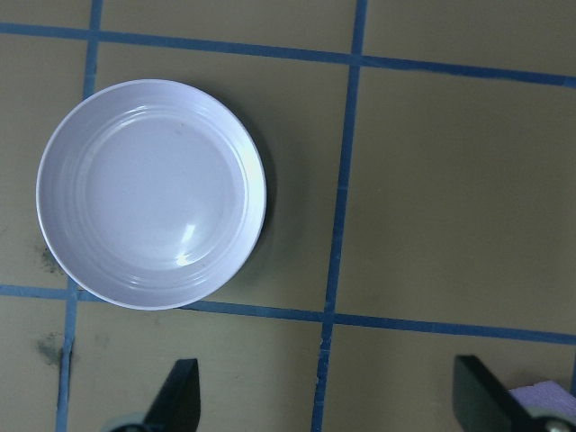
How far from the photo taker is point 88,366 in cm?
39.4

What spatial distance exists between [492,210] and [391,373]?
18.1cm

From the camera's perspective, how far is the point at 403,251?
390mm

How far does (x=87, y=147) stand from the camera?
1.241 feet

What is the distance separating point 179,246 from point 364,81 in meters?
0.230

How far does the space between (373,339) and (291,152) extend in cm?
19.2

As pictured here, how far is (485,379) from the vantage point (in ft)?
0.412

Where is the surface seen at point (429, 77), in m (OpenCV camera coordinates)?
(0.127, -0.126, 0.385)

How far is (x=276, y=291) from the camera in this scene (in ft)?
1.284

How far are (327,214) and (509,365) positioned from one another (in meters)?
0.226

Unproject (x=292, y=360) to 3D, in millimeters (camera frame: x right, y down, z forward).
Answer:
(0, 139, 394)

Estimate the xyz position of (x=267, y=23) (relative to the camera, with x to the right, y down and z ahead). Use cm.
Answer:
(-2.3, -17.5, 38.4)

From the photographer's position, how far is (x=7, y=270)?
391mm

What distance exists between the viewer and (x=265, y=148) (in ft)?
1.271

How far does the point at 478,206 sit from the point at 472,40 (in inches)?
6.08

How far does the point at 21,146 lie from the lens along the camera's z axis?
0.388 metres

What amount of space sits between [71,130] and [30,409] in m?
0.270

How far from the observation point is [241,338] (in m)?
0.393
